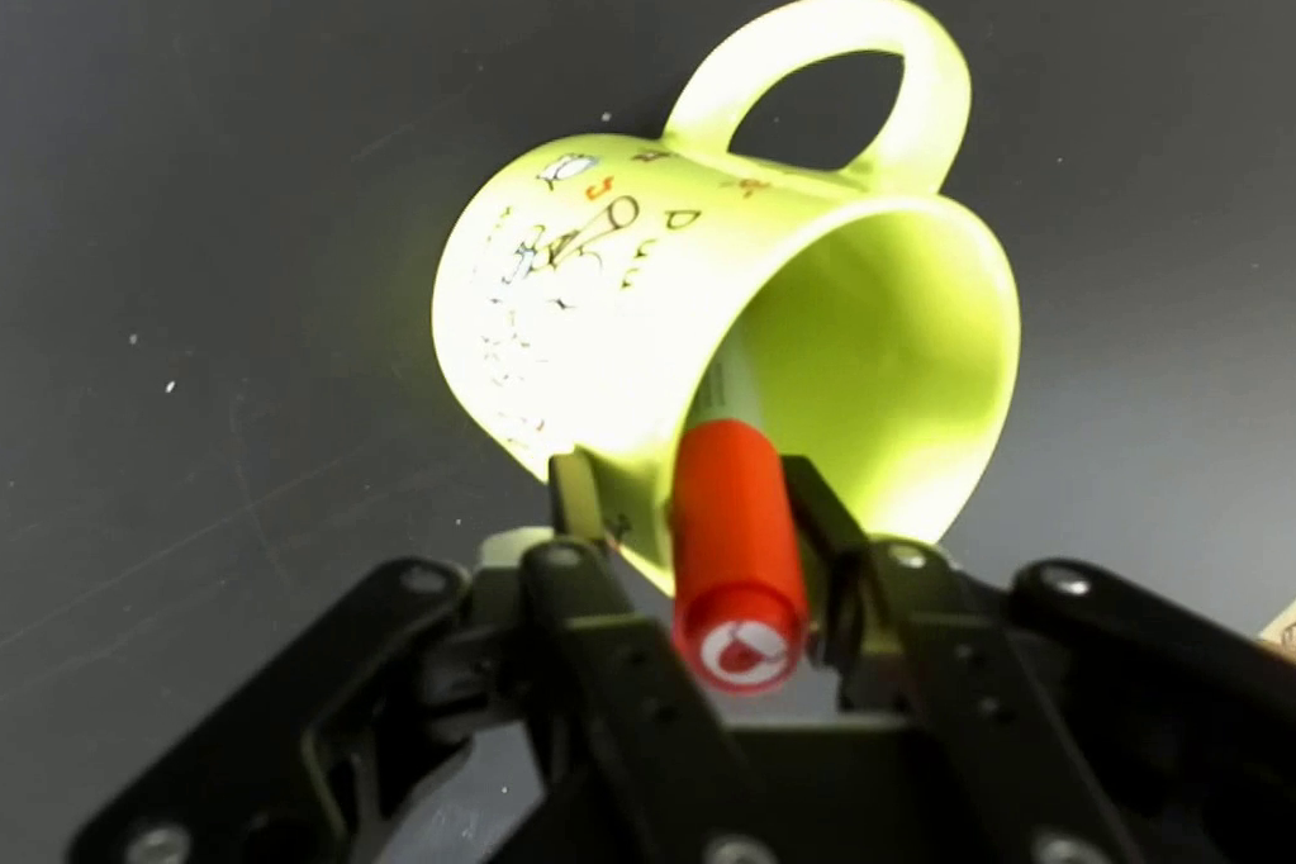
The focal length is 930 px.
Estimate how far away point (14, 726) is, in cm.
21.9
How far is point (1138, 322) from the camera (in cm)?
37.9
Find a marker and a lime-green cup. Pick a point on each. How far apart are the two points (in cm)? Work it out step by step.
Marker: at (736, 523), depth: about 14.6 cm
Lime-green cup: at (577, 318), depth: about 17.3 cm
Gap across the image: about 4.2 cm
Depth gap = 17.3 - 14.6 = 2.7 cm
Straight-line distance = sqrt(gap across the image^2 + depth gap^2) = sqrt(4.2^2 + 2.7^2) = 5.0 cm
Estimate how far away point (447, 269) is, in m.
0.223
